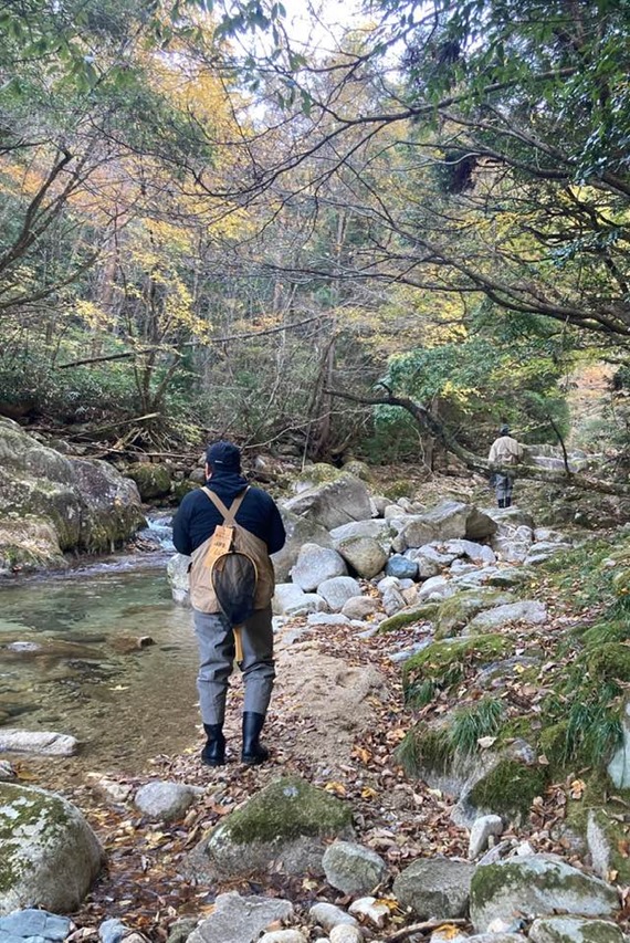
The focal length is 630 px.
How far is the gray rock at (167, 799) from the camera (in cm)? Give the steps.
Edges: (133, 799), (192, 804)
True span ≈ 31.6 cm
Span in the image = sqrt((192 - 133)^2 + (804 - 799)^2) = 59 px
Depth = focal length * true span / span in the image = 630 * 31.6 / 59 = 337.4 cm
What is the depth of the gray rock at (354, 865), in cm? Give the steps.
Edges: (322, 868), (387, 868)
True span ≈ 26.3 cm
Span in the image = 387 - 322 = 65 px
Depth = focal length * true span / span in the image = 630 * 26.3 / 65 = 254.9 cm
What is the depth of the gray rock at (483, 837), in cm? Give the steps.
Edges: (468, 855), (503, 822)
True span ≈ 20.8 cm
Span in the image = sqrt((503 - 468)^2 + (855 - 822)^2) = 48 px
Depth = focal length * true span / span in the image = 630 * 20.8 / 48 = 273.0 cm
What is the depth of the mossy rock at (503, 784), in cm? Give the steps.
Edges: (472, 787), (547, 787)
True span ≈ 34.4 cm
Span in the image = 547 - 472 = 75 px
Depth = focal length * true span / span in the image = 630 * 34.4 / 75 = 289.0 cm
